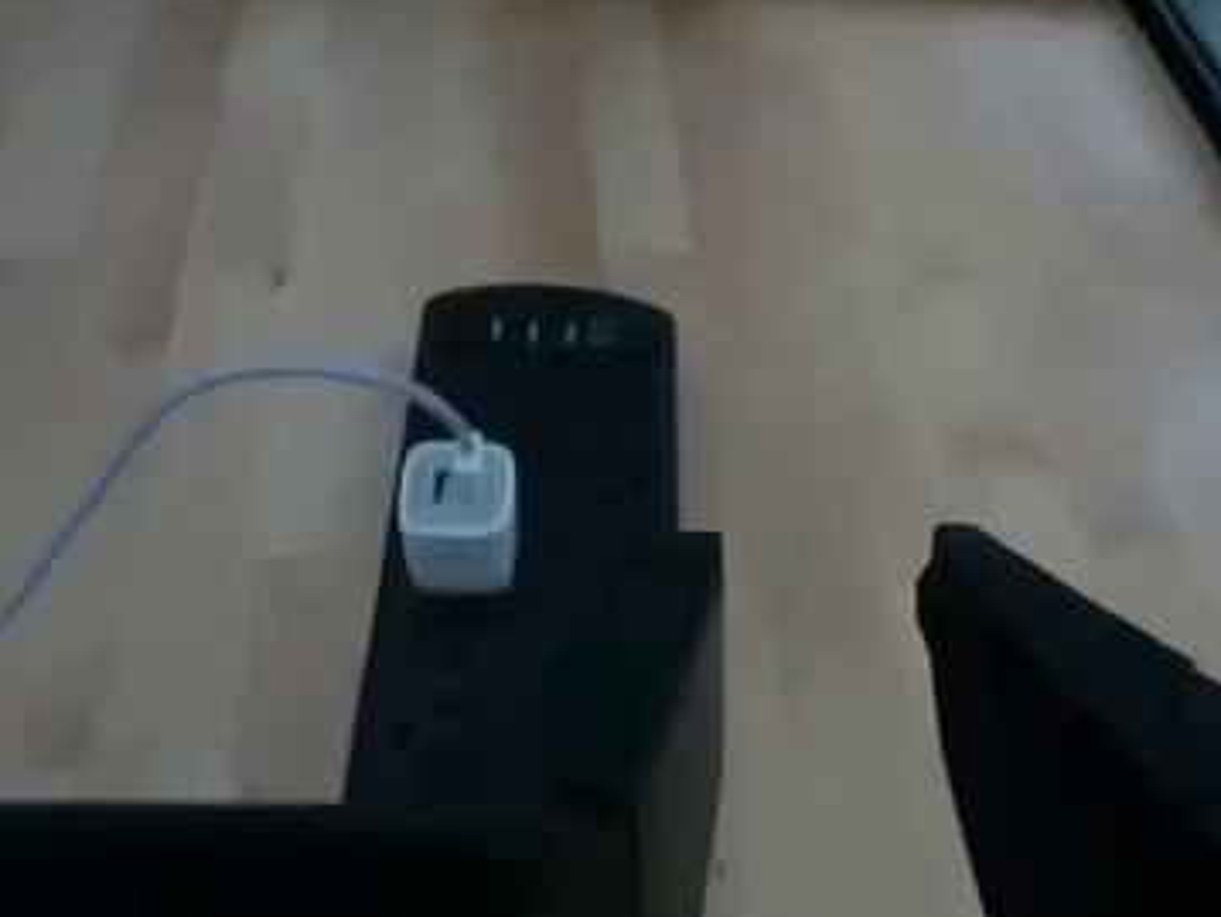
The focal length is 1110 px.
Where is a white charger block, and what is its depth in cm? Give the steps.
Pixel: (451, 489)
Opposite edges: (457, 444), (457, 594)
Apparent size = 594 - 444 = 150 px
Physical size ≈ 4.8 cm
Distance = focal length * physical size / apparent size = 1110 * 4.8 / 150 = 35.5 cm
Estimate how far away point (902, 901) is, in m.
0.34
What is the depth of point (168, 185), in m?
0.48
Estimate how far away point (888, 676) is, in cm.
38.4
